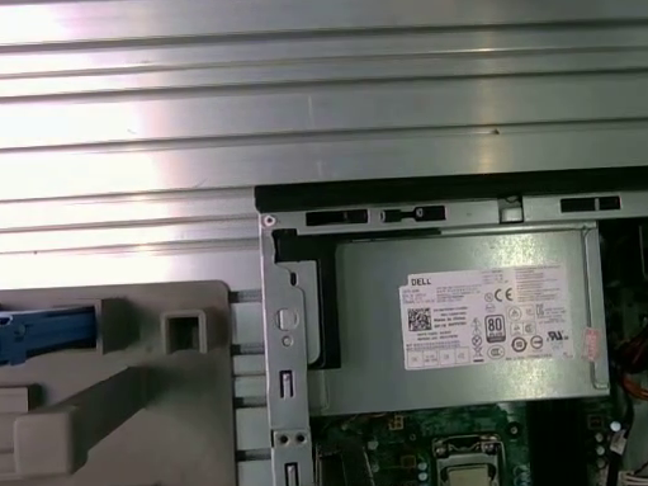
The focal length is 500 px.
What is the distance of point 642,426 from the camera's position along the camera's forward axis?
358 mm

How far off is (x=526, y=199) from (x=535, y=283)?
0.038 m

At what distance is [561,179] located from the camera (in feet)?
0.721

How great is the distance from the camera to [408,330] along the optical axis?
22.3cm

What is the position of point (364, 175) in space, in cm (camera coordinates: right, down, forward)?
(3.1, -5.1, 38.9)

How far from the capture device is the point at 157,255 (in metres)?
0.377

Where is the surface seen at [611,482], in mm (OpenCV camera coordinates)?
(196, 163, 335)

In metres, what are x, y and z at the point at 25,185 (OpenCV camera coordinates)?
(-0.227, -0.044, 0.377)

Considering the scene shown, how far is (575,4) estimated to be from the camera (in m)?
0.408

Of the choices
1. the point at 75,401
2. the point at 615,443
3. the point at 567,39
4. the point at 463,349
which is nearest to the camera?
the point at 463,349

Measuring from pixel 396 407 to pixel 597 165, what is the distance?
0.290 meters

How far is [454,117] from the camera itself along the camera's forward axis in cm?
39.7

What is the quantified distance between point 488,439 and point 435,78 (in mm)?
275

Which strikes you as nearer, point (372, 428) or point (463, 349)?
point (463, 349)

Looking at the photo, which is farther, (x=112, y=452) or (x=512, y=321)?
(x=112, y=452)

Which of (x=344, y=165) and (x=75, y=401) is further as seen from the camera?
(x=344, y=165)

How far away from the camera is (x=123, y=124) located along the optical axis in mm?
384

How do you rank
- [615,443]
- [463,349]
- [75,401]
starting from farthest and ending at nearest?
[615,443]
[75,401]
[463,349]

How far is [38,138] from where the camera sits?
0.380m

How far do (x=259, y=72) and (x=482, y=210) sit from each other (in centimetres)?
24.1

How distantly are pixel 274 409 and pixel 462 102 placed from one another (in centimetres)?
29.4

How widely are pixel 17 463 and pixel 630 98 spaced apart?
1.572ft

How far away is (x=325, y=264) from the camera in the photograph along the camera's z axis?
0.694ft
